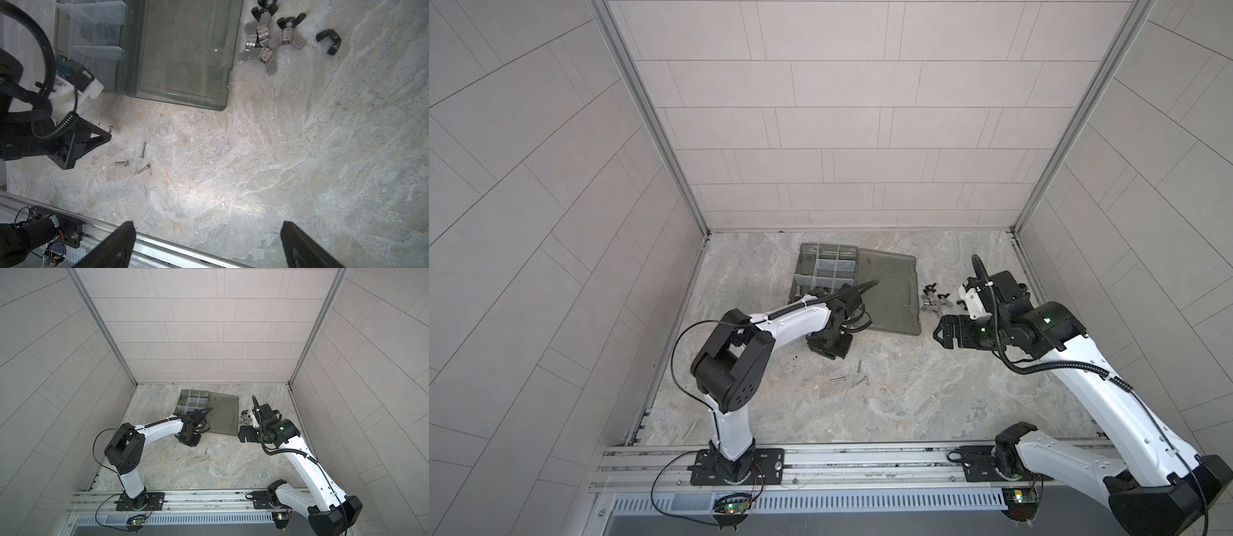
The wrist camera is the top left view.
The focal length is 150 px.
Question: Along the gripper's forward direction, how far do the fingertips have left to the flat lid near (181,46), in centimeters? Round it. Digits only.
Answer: 29

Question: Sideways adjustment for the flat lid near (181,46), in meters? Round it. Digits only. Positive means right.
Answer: -0.05

